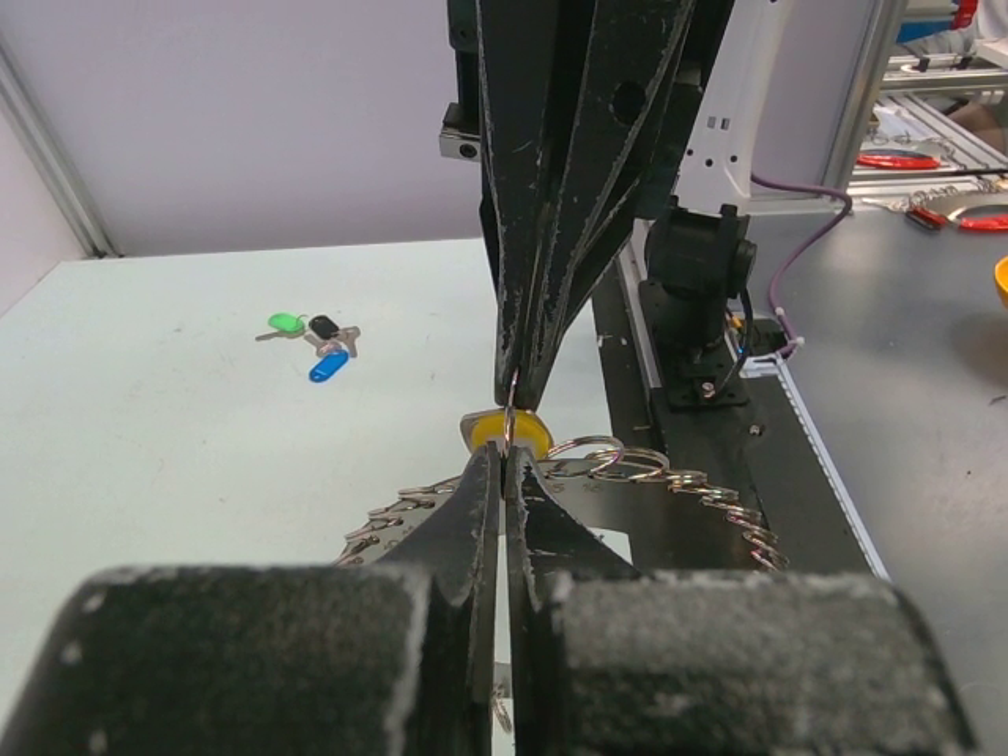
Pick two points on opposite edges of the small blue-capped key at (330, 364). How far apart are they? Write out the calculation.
Physical size ≈ 4.3 cm
Edge pixels: (314, 381), (343, 352)
Size in pixels = √((343 - 314)² + (381 - 352)²) = 41 px
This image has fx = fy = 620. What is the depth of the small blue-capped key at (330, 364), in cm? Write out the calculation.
Distance from the camera = focal length · physical size / size in pixels = 620 · 4.3 / 41 = 65.0 cm
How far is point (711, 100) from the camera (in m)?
0.465
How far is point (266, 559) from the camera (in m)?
0.457
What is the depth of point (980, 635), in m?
0.380
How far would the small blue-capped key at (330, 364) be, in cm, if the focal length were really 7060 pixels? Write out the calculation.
Distance from the camera = focal length · physical size / size in pixels = 7060 · 4.3 / 41 = 740.4 cm
